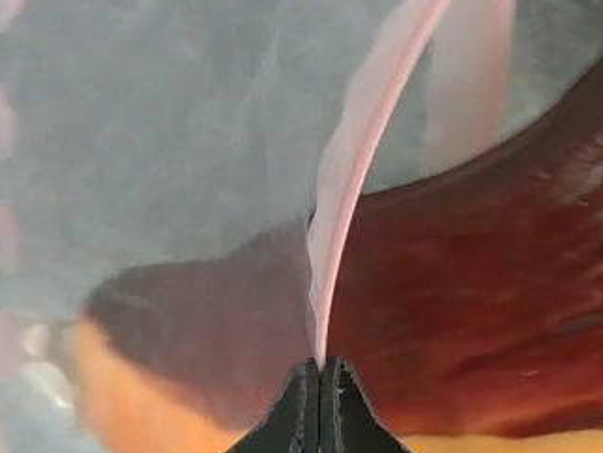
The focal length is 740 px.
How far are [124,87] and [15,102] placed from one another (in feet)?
0.153

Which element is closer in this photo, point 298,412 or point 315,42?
point 298,412

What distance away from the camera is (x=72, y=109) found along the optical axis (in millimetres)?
332

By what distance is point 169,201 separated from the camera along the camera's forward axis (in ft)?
1.120

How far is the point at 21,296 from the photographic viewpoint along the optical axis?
33.4 cm

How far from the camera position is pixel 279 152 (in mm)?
347

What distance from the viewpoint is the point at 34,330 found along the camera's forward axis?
1.099 feet

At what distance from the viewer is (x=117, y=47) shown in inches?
13.12

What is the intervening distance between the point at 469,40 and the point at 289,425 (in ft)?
0.948

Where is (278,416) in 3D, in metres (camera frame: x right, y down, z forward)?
(-0.004, 0.029, 0.111)

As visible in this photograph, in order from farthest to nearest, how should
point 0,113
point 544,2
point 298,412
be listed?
point 544,2
point 0,113
point 298,412

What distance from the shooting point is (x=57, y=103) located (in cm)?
33.1

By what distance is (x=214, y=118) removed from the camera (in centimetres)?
34.4

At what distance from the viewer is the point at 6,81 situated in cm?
32.6

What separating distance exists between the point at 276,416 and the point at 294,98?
251 mm

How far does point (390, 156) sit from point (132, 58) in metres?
0.126

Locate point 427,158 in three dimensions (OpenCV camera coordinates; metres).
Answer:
(0.061, -0.033, 0.355)

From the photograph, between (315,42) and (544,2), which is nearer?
(315,42)

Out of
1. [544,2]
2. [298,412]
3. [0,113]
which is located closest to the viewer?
[298,412]

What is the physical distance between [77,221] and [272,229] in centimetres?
8.8

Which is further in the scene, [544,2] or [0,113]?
[544,2]

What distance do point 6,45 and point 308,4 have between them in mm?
133

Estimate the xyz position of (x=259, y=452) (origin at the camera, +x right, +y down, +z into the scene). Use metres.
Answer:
(-0.006, 0.030, 0.095)
